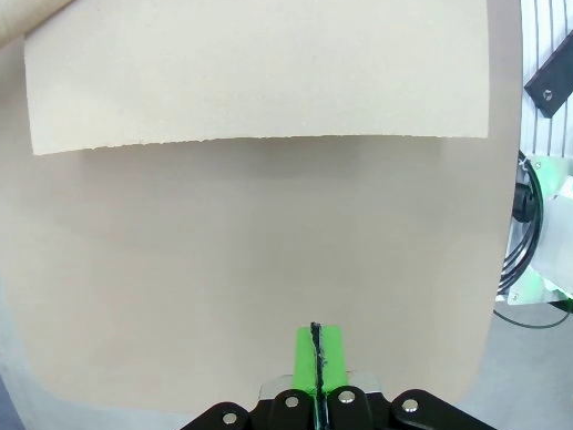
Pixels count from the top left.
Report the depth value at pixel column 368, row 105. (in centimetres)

25.1 cm.

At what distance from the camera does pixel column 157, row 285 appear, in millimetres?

414 mm.

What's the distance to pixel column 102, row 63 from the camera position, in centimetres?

23.8 cm.

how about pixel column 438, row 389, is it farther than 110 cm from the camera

Nope.

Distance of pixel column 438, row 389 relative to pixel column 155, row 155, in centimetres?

43.5 cm.

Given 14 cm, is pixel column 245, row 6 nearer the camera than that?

Nope.

